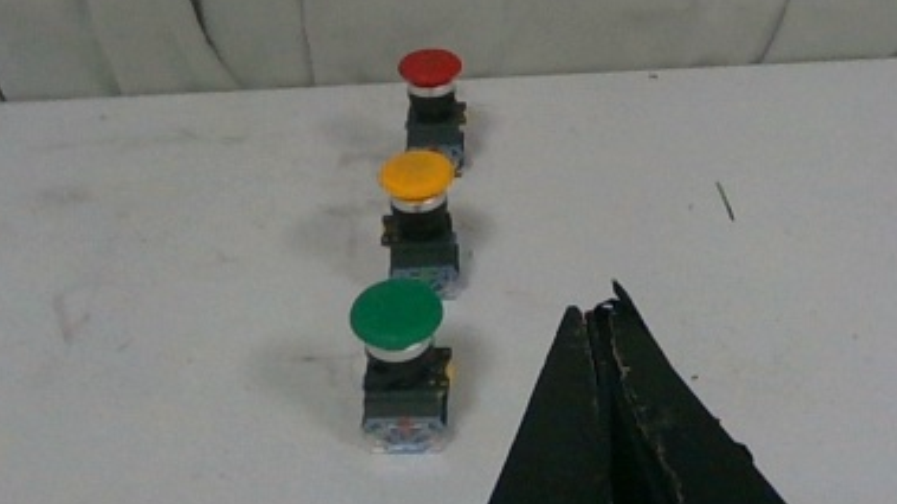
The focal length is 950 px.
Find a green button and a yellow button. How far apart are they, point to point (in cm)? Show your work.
Green button: pixel (398, 313), depth ≈ 38.5 cm
Yellow button: pixel (420, 173), depth ≈ 46.6 cm
Difference across the image ≈ 5.2 cm
Depth difference = 46.6 - 38.5 = 8.1 cm
Distance = √(difference across the image² + depth difference²) = √(5.2² + 8.1²) = 9.6 cm
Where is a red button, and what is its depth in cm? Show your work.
Pixel: (429, 67)
Edges: (398, 68), (460, 68)
Apparent size = 460 - 398 = 62 px
True size ≈ 3.6 cm
Depth = focal length × true size / apparent size = 950 × 3.6 / 62 = 55.2 cm
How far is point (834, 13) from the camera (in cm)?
66.4
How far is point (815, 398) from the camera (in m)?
0.434
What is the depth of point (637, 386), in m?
0.083
